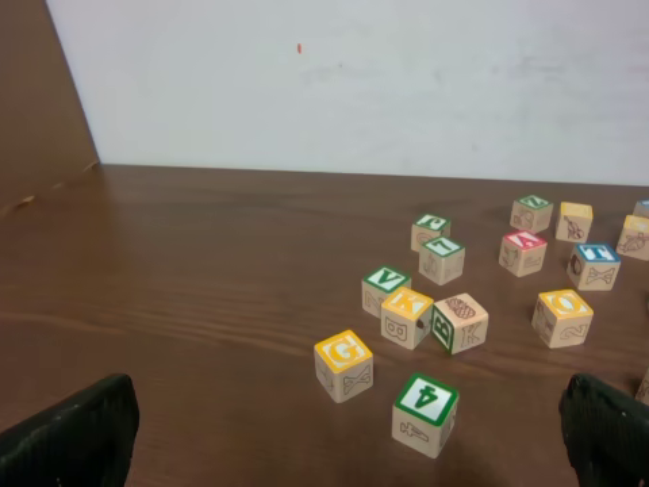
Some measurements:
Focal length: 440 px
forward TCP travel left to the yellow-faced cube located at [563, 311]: 194 mm
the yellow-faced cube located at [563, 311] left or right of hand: Right
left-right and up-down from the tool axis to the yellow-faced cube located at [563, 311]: Right: 159 mm and down: 112 mm
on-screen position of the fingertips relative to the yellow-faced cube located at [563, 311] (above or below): Below
